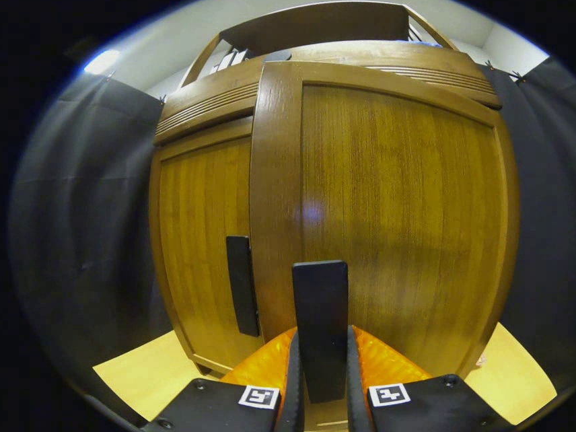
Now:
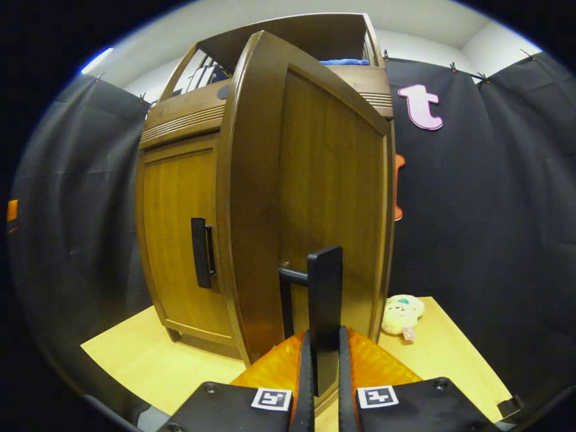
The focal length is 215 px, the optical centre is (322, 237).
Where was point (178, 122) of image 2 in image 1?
[204, 105]
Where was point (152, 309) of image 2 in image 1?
[173, 335]
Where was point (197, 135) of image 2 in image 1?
[232, 117]
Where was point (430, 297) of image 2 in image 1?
hidden
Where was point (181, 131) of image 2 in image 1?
[209, 114]
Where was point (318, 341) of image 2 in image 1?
on the gripper
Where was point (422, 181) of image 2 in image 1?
hidden
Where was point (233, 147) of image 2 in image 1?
moved
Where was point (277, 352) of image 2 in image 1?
on the gripper
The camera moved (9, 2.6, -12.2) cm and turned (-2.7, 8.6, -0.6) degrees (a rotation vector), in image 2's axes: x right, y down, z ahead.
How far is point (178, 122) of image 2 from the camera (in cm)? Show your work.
In image 1: (204, 105)
Lens distortion: too large to triangulate
Depth ≈ 32.5 cm
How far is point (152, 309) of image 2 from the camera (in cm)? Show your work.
In image 1: (173, 335)
Lens distortion: too large to triangulate
Depth ≈ 62.3 cm
